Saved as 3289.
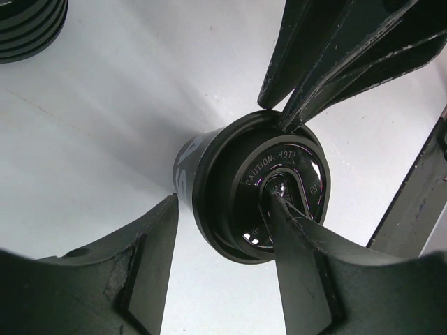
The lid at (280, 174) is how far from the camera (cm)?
14.7
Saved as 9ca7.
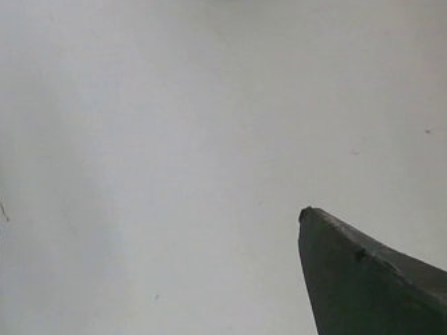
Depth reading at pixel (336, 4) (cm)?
44.3
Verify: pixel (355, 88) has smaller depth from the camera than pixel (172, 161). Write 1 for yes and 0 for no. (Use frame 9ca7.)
0
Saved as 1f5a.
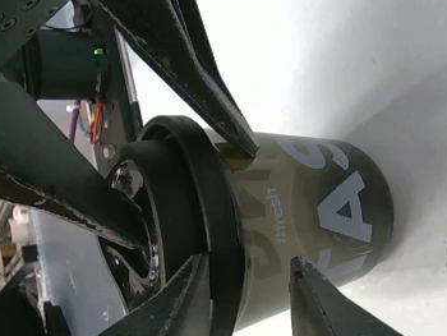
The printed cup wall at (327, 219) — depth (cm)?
18.5
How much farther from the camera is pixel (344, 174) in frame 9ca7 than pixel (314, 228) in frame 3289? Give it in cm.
32.4
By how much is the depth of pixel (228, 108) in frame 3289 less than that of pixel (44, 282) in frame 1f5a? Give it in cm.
57.8
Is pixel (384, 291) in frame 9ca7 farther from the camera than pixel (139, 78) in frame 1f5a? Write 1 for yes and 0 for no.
0
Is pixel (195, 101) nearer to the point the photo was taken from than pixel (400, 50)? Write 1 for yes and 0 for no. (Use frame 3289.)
0
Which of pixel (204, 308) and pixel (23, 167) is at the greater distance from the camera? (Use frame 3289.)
pixel (204, 308)
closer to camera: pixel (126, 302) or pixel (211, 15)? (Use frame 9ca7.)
pixel (126, 302)
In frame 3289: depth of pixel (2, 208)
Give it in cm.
17.8
